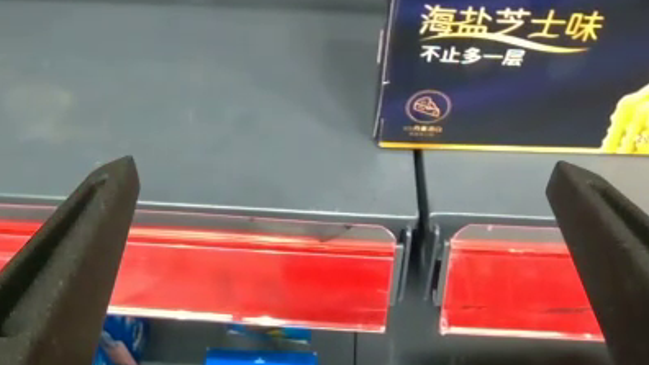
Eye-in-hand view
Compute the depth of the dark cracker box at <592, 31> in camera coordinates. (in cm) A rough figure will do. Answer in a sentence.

From where the picture was taken, the dark cracker box at <592, 31> is about 18 cm away.

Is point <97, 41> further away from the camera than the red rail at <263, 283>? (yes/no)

yes

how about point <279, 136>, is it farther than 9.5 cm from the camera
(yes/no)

yes

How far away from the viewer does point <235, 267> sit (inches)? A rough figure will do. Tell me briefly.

Point <235, 267> is at a depth of 8 in.

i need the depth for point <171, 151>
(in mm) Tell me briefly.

The z-distance from the camera to point <171, 151> is 222 mm.

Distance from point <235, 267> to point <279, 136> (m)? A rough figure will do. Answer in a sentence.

The actual distance between point <279, 136> and point <235, 267> is close to 0.06 m.

